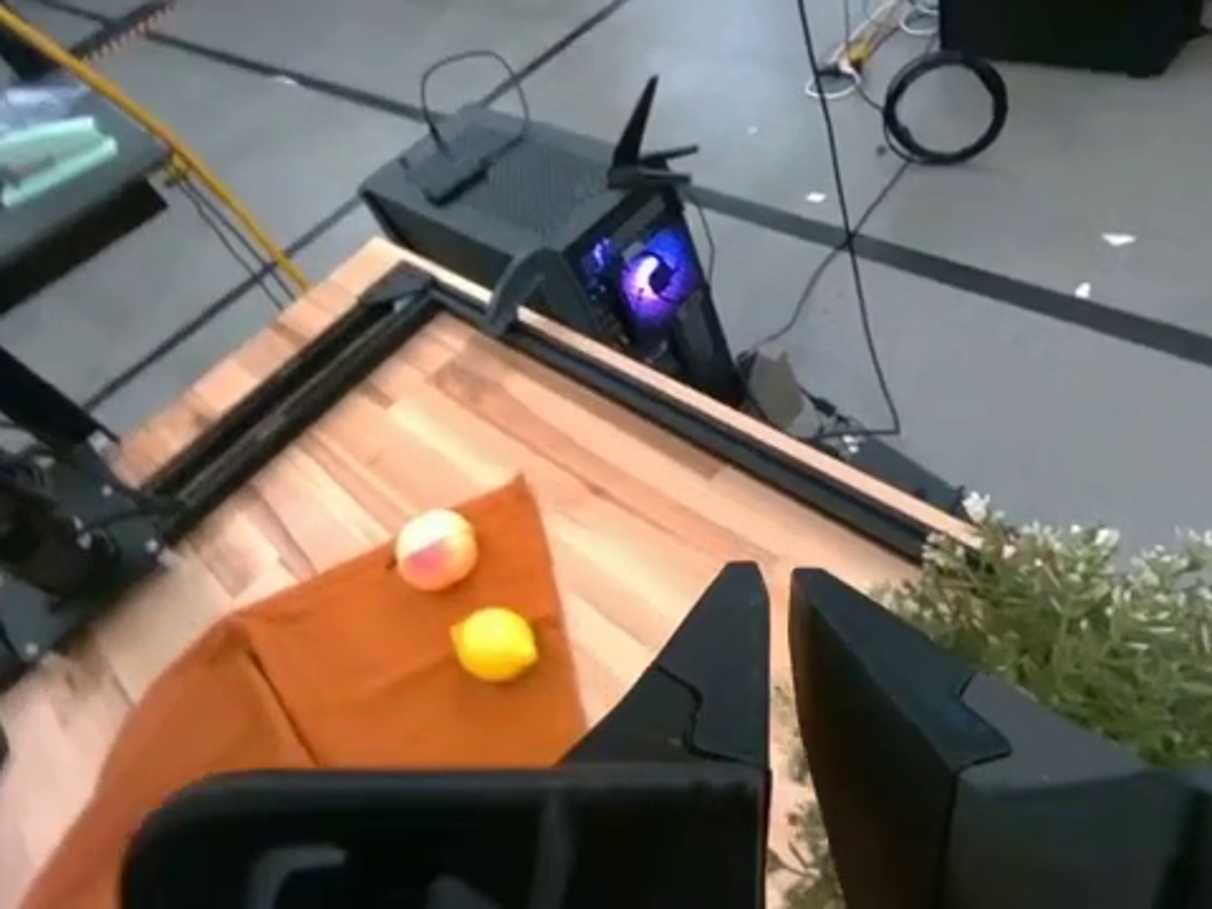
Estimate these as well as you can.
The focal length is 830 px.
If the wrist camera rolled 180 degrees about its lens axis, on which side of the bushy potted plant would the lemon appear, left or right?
right

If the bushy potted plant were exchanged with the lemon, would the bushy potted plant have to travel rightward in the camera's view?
no

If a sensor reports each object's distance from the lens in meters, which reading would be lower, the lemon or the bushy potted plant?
the bushy potted plant

